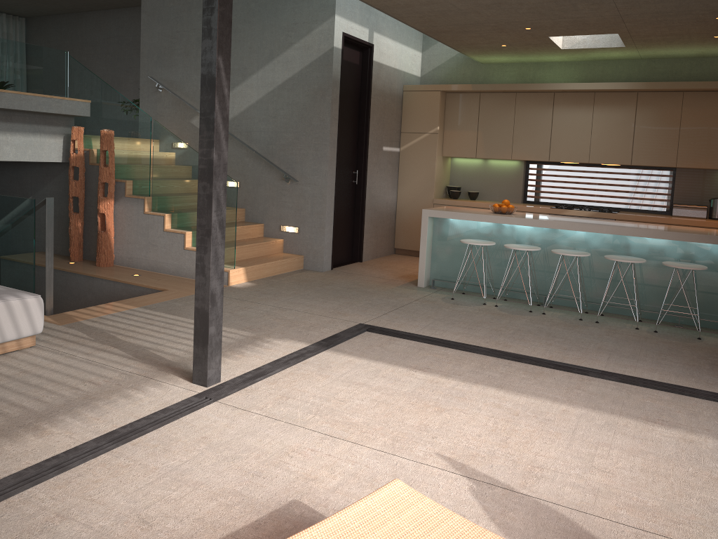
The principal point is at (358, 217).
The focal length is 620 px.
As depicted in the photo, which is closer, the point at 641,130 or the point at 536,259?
the point at 536,259

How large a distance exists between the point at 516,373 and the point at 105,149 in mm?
5314

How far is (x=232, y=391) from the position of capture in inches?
147

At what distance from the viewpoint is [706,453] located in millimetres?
3280

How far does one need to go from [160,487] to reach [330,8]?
20.0 ft

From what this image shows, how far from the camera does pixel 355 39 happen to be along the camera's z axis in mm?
7938

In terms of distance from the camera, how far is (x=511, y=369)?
4468 mm

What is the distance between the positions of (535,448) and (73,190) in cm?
630

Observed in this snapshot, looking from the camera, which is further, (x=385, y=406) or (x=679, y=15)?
(x=679, y=15)

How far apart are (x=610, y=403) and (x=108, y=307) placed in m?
4.17

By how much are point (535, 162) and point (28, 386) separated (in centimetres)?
738

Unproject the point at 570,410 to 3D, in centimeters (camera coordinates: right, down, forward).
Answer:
(128, 117, 376)

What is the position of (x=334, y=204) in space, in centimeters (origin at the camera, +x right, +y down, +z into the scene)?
(-32, -16, 785)

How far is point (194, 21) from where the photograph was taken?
8.54 m

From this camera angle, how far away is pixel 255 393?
12.4ft

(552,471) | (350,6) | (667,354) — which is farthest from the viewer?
(350,6)

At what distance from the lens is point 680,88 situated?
297 inches

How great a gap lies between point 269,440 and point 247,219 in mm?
5353

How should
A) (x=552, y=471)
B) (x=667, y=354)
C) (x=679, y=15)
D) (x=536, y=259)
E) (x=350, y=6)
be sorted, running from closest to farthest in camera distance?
(x=552, y=471), (x=667, y=354), (x=679, y=15), (x=536, y=259), (x=350, y=6)

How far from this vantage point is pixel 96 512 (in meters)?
2.46

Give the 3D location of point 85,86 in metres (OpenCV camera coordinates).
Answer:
(-3.40, -1.63, 7.71)

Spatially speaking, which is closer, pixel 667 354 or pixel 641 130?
pixel 667 354

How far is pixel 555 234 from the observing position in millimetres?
6535
